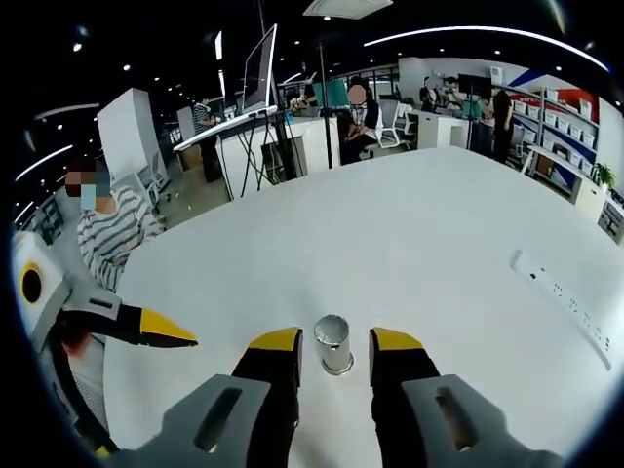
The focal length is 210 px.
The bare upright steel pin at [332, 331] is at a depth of 10 cm.
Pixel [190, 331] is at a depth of 17 cm.
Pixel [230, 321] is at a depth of 18 cm.
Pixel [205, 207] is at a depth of 226 cm.
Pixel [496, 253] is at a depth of 21 cm.
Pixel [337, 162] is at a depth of 205 cm.
